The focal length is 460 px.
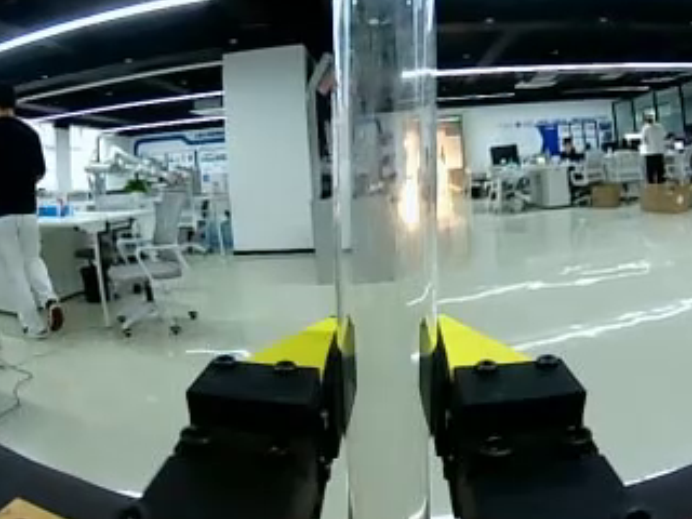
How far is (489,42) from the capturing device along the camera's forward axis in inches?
176.49

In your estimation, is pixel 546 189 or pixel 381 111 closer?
pixel 381 111

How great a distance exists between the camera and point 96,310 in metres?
3.27

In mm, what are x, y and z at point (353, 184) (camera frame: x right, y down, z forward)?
(2, -17, 101)

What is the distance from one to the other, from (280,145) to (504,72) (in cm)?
272.6

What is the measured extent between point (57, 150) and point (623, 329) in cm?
684.7

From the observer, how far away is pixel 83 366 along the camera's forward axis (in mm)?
2258

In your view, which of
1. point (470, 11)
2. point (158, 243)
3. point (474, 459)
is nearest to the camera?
point (474, 459)

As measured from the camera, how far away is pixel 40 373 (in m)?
2.10

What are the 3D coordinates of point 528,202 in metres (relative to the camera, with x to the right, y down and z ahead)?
(2.269, -0.662, 5.362)

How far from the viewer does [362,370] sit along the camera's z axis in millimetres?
110

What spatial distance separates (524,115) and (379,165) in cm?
554.7

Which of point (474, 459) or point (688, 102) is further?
point (688, 102)

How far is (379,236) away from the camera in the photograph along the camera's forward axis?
102 millimetres

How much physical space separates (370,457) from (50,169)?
6.97 meters

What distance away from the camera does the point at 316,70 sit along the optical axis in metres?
5.00

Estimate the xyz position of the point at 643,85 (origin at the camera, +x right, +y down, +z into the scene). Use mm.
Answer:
(3882, -2114, 4731)

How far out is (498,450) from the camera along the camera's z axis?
78 mm

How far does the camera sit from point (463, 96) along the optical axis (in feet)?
16.15

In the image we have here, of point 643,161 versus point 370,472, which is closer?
point 370,472

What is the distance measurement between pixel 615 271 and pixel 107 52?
572.2 cm

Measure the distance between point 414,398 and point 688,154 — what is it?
6.59m

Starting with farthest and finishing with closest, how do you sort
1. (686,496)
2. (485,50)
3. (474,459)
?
(485,50), (686,496), (474,459)
